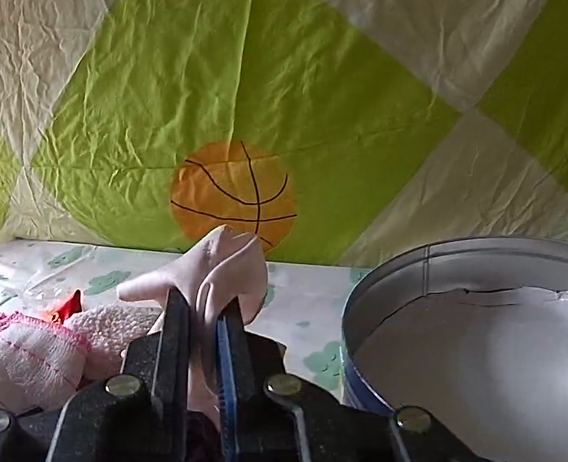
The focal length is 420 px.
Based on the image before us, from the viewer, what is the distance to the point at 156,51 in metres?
0.400

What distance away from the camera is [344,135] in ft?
1.298

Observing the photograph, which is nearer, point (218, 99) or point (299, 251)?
point (218, 99)

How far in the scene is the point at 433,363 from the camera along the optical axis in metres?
0.308

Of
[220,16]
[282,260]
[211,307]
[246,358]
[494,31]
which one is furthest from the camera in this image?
[282,260]

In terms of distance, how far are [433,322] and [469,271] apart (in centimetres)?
6.4

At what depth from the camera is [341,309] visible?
40.4 cm

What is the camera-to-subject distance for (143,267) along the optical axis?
0.522 meters

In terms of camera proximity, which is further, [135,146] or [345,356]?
[135,146]

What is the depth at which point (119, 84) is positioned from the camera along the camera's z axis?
42.7 cm

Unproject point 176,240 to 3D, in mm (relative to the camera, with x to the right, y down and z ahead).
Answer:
(-134, 12, 518)

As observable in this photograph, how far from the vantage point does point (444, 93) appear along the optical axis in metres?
0.356

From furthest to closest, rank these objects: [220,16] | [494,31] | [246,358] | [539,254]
[220,16] → [539,254] → [494,31] → [246,358]

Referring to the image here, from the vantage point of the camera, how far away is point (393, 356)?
322 millimetres

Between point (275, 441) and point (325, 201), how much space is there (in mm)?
377

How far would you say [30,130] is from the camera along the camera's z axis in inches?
19.40

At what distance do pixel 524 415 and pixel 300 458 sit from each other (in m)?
0.258

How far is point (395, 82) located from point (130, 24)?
0.284 metres

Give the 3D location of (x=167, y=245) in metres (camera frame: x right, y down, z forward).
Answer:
(-0.149, 0.019, 0.529)

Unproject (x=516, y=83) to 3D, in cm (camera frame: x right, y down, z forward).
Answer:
(22.7, -12.9, 33.9)

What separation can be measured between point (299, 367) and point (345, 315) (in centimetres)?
8.0

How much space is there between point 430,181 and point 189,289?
1.131ft

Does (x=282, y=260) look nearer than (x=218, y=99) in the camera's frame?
No
